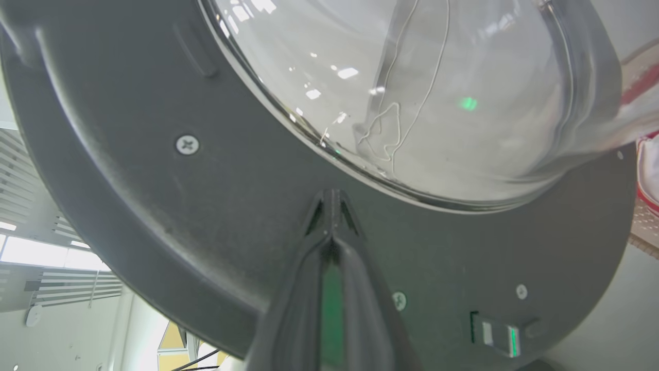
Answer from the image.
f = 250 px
Could you estimate how far the spot at (231, 139) is from the camera?
=> approx. 4.7 inches
Looking at this photo, what's the depth of the spot at (237, 171)?
=> approx. 4.6 inches
Camera distance of the spot at (173, 151)?
=> approx. 4.3 inches
